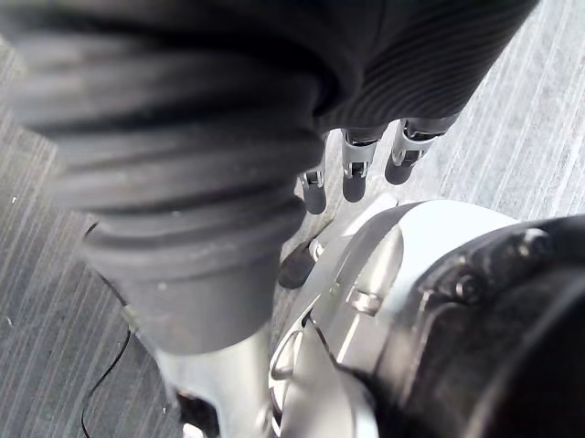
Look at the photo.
depth of pixel (x=206, y=389): 7 cm.
nearer to lens (pixel (x=20, y=24) / pixel (x=329, y=147)): Pixel (x=20, y=24).
straight-line distance pixel (x=462, y=279) to pixel (x=206, y=389): 10 cm.
sensor-to-pixel (x=428, y=268) distance: 12 cm.
pixel (x=78, y=326) z distance from camera: 63 cm.
camera range to pixel (x=462, y=279): 11 cm.
viewer distance to pixel (x=267, y=286): 7 cm.
point-to-point distance pixel (x=20, y=24)–pixel (x=329, y=147): 61 cm.
